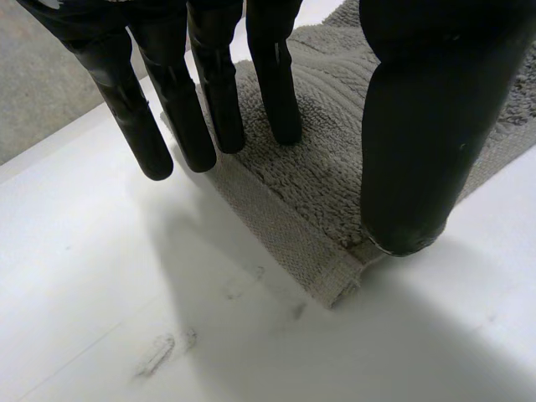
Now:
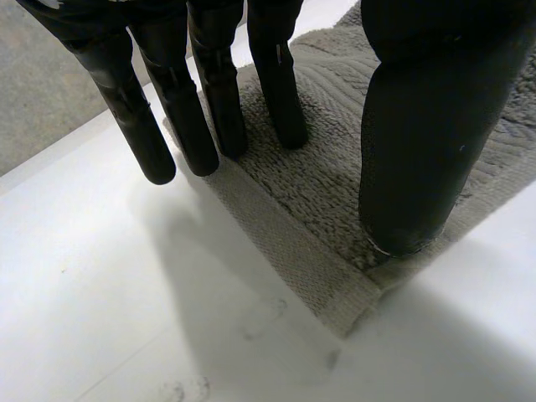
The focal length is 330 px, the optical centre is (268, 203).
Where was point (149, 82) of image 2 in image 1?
[147, 77]
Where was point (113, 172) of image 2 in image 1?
[113, 159]
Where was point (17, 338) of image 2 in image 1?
[27, 305]
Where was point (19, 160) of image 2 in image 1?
[21, 148]
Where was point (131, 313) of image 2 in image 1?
[129, 281]
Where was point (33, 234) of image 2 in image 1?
[37, 216]
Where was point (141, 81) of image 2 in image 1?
[140, 73]
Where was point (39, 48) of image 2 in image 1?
[41, 38]
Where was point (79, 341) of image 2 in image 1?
[84, 305]
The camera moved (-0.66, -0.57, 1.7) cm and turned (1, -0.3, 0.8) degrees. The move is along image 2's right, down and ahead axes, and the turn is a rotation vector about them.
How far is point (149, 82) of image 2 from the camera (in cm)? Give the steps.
Same point in image 1: (147, 77)
Lens distortion: small
Corrected for the turn = (147, 77) rotated by (-1, 0.3, -0.8) degrees = (148, 85)
Parallax in y = 85 - 82 = 3 px, too small to triangulate
Depth by eye ~ 56.9 cm
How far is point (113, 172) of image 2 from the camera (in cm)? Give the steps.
Same point in image 1: (113, 159)
Lens distortion: small
Corrected for the turn = (113, 159) rotated by (-1, 0.3, -0.8) degrees = (115, 167)
Parallax in y = 167 - 172 = -5 px, too small to triangulate
Depth by eye ~ 28.2 cm
